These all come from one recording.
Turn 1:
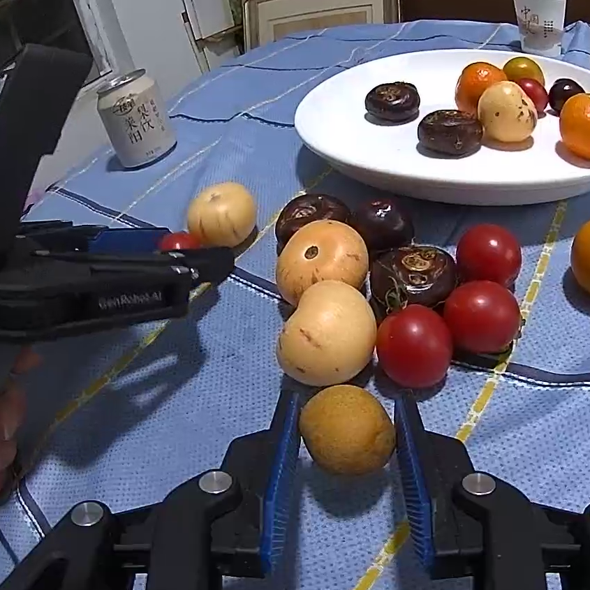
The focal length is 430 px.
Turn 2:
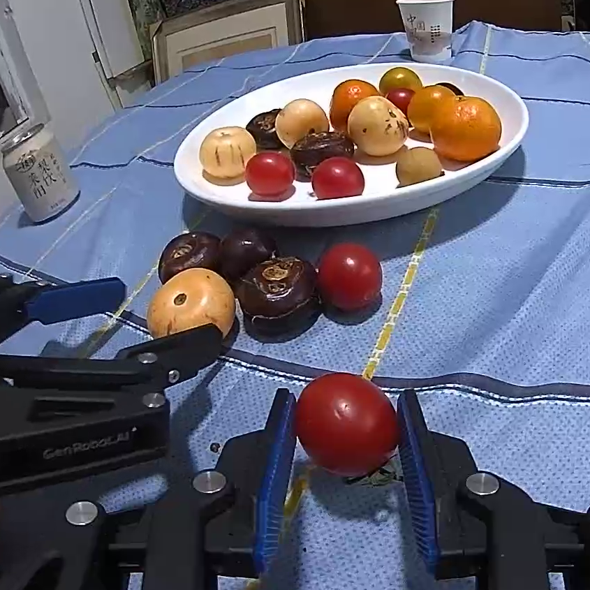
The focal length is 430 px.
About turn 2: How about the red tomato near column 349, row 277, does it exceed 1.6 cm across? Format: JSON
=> {"result": true}
